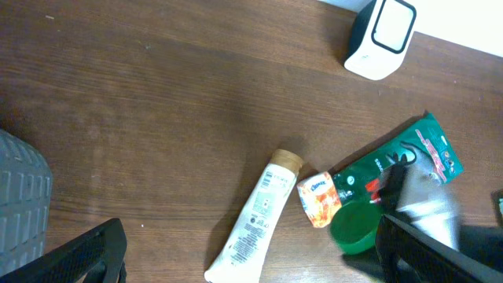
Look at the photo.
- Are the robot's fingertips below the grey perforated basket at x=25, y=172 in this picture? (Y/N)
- Y
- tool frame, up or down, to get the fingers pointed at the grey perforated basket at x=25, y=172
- down
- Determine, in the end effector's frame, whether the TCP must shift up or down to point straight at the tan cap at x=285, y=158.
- down
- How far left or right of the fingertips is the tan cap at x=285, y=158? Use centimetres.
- 4.9cm to the right
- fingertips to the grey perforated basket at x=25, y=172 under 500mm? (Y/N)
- Y
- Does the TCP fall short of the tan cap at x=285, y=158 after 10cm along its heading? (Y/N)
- Y
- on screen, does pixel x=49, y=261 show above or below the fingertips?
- below
